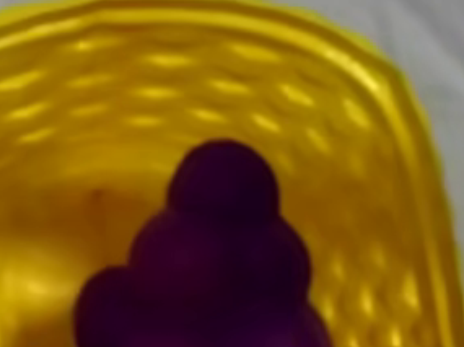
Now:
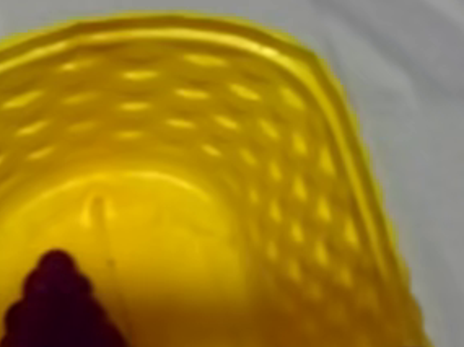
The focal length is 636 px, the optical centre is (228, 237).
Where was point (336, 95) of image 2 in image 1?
[416, 124]
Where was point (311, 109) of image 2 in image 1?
[380, 132]
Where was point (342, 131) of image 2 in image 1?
[418, 170]
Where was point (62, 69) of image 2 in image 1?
[73, 48]
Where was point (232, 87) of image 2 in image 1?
[281, 86]
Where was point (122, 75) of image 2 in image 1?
[147, 59]
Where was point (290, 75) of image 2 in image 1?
[361, 87]
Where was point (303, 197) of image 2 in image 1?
[352, 228]
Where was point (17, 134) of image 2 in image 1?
[8, 117]
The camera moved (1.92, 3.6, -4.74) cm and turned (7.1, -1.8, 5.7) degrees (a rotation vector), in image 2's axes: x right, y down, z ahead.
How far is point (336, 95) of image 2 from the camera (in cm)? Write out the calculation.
In image 1: (416, 124)
Lens distortion: too large to triangulate
Depth by eye ≈ 23.0 cm
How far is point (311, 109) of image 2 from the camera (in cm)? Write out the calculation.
In image 1: (380, 132)
Lens distortion: too large to triangulate
Depth by eye ≈ 24.5 cm
